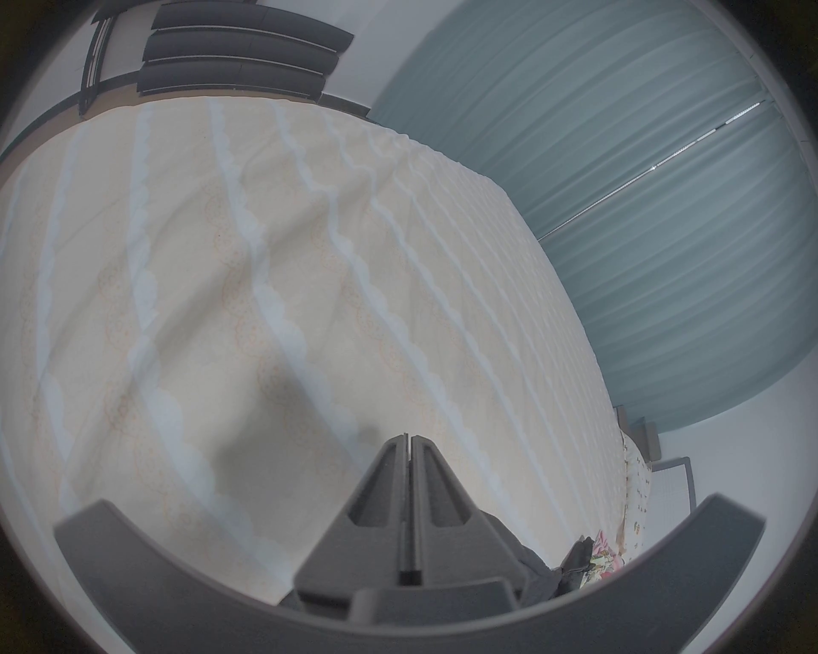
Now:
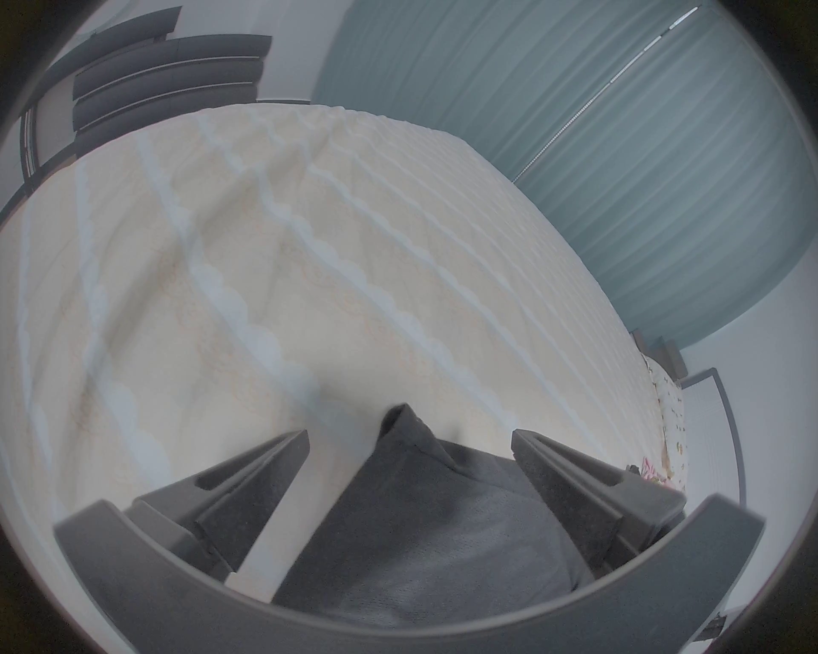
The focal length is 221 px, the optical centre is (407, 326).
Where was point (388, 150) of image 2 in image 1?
[441, 195]
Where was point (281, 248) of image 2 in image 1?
[341, 290]
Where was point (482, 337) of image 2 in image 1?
[488, 403]
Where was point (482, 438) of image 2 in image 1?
[470, 492]
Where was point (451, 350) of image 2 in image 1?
[462, 413]
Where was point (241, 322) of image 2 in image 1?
[299, 359]
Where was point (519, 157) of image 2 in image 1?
[551, 218]
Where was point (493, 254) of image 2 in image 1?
[511, 323]
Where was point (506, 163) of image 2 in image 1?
[538, 221]
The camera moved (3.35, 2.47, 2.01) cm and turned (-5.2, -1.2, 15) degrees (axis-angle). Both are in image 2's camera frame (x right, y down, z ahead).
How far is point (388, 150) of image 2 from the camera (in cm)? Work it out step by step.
In image 1: (441, 195)
Lens distortion: too large to triangulate
Depth ≈ 30.4 cm
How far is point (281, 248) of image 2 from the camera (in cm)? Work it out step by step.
In image 1: (341, 290)
Lens distortion: too large to triangulate
Depth ≈ 12.9 cm
